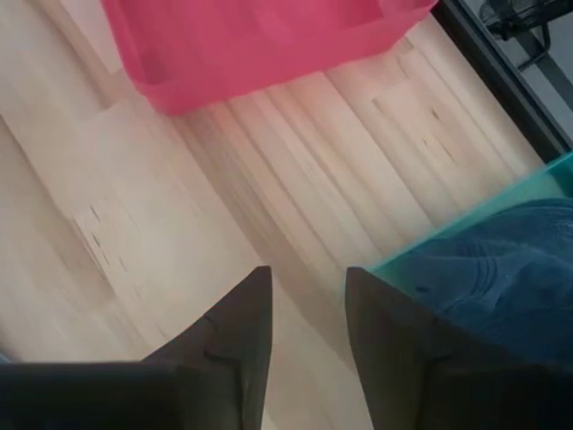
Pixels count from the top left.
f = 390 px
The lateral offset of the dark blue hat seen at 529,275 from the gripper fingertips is 15.9 cm to the right.
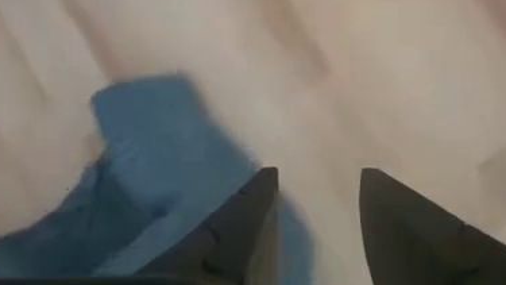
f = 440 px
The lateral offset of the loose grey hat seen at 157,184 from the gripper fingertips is 8.2 cm to the left.
